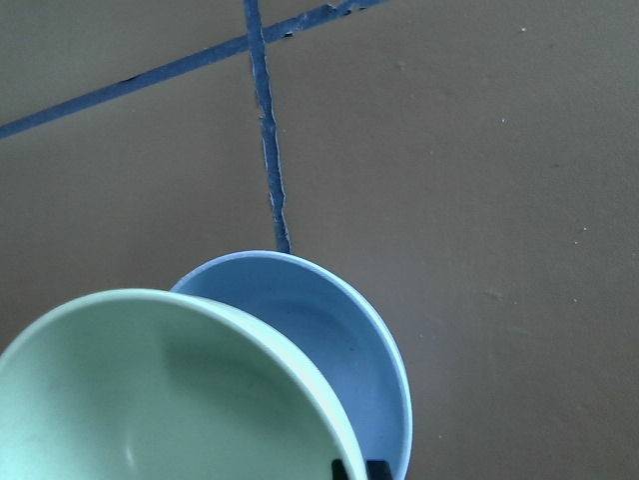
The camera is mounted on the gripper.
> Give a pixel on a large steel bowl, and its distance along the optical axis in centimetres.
I don't see any large steel bowl in this image.
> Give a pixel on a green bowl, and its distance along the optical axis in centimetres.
column 151, row 399, 18.9 centimetres
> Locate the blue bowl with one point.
column 339, row 341
